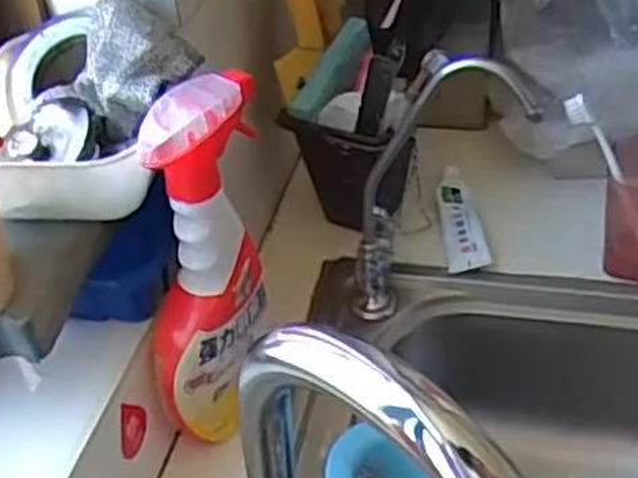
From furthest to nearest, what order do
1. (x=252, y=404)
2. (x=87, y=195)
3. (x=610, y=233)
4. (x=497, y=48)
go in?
(x=497, y=48) > (x=610, y=233) > (x=87, y=195) > (x=252, y=404)

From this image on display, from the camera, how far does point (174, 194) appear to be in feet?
1.68

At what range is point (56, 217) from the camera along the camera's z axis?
51.8cm

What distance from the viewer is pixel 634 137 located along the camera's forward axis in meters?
0.79

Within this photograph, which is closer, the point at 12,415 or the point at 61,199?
the point at 61,199

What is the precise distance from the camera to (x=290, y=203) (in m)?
0.84

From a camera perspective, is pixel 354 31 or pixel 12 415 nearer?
pixel 12 415

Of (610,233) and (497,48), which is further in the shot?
(497,48)

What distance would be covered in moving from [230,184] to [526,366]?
0.32 metres

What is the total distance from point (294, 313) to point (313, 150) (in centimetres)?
18.0

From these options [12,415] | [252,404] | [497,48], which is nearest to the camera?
[252,404]

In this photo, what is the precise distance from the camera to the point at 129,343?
60.5cm

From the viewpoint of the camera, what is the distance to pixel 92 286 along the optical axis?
55.0 centimetres

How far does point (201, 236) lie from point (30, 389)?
17.9cm

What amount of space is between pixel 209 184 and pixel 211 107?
52mm

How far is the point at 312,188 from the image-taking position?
822mm

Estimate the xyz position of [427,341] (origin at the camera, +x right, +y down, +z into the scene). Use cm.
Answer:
(9.4, 8.9, 74.1)

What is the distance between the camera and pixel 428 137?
0.96m

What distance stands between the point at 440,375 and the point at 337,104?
0.25m

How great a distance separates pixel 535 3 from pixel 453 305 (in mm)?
276

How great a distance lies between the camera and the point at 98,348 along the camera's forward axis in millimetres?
600

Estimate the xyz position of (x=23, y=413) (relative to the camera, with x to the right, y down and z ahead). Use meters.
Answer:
(-0.207, 0.122, 0.597)

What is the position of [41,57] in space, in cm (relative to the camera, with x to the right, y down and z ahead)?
(-19.5, -12.7, 58.8)
